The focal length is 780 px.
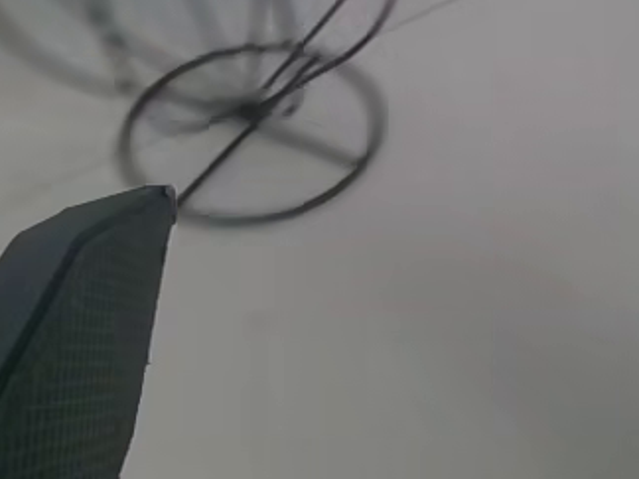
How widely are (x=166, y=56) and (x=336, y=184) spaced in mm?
134

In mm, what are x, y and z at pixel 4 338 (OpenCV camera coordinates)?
(-25, 8, 65)

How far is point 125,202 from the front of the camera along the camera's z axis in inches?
3.58

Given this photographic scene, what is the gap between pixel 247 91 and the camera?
1.266ft

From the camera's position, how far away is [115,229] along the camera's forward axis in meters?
0.084

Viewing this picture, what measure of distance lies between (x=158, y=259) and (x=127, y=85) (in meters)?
0.319

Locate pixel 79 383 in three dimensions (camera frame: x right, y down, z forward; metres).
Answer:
(-0.022, 0.013, 0.074)

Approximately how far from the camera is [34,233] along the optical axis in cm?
8.1

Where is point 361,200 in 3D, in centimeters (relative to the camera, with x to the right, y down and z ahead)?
(1.8, -1.7, 33.3)

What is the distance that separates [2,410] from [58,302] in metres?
0.011

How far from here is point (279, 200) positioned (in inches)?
13.32

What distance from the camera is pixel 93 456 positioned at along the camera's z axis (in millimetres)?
77

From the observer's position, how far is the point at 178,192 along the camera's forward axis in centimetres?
34.7

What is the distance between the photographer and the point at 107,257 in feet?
0.267

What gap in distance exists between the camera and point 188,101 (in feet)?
1.257
